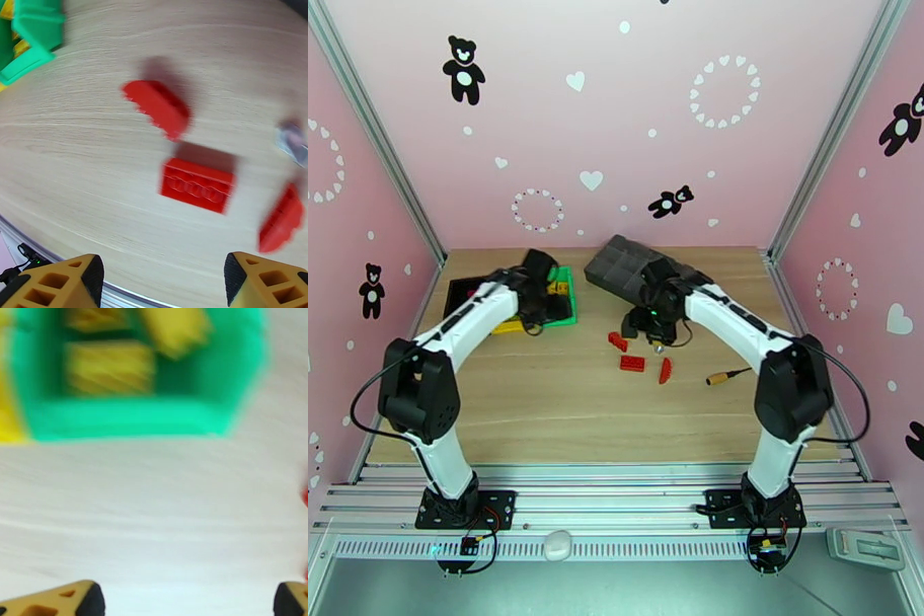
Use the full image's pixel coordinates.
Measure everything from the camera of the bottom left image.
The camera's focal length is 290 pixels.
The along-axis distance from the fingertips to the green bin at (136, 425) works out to 9.2 cm.
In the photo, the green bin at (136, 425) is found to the left of the gripper.
